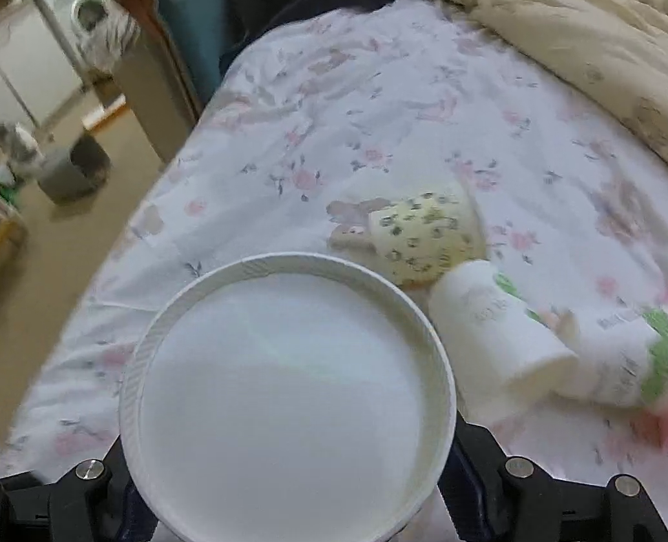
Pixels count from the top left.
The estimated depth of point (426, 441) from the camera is 7.4 cm.
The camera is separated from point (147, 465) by 6.6 cm.
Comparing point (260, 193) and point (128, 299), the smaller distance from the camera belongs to point (128, 299).
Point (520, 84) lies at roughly 41.6 cm from the camera.
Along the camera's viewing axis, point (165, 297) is 29.6 cm out.
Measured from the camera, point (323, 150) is 37.6 cm away.
